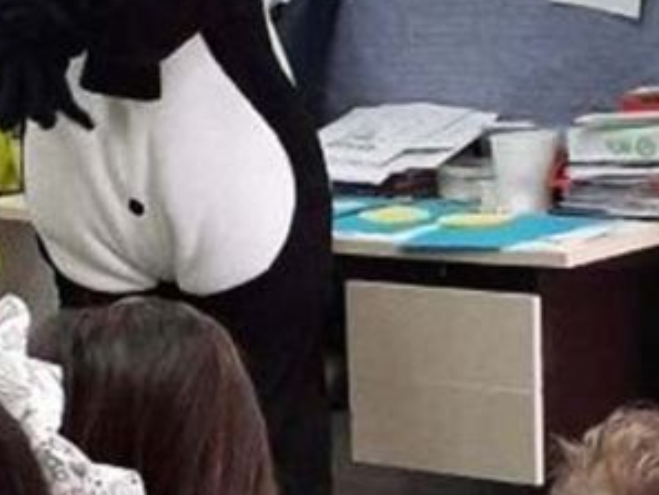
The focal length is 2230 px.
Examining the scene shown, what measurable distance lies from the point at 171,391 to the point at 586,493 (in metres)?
0.32

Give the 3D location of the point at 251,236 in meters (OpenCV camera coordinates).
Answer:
(-0.10, -0.01, 2.97)

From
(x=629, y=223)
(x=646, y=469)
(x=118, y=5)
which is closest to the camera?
(x=646, y=469)

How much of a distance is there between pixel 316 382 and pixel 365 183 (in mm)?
655

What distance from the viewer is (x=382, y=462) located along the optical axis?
3405mm

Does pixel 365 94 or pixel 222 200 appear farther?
pixel 365 94

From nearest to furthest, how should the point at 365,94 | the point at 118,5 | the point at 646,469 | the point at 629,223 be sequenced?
the point at 646,469
the point at 118,5
the point at 629,223
the point at 365,94

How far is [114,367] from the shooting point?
1.60 m

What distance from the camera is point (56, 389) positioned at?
4.70 ft

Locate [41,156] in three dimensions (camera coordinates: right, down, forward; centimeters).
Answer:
(-39, -12, 301)

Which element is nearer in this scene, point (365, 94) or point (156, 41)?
point (156, 41)

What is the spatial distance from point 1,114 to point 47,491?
1.63m

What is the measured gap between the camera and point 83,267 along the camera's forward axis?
3.03 meters

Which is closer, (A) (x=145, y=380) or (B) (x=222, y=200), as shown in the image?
(A) (x=145, y=380)

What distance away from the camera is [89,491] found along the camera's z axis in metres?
1.36

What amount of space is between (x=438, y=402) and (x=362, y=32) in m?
0.91

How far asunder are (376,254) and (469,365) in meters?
0.21

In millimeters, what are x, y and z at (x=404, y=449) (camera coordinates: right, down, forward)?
(114, 303, 3356)

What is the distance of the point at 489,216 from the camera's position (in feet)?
11.3

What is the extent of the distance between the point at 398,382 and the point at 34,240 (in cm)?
96

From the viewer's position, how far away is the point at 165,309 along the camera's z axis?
168 cm

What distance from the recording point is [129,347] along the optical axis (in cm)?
160

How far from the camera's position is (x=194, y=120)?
2.94 meters
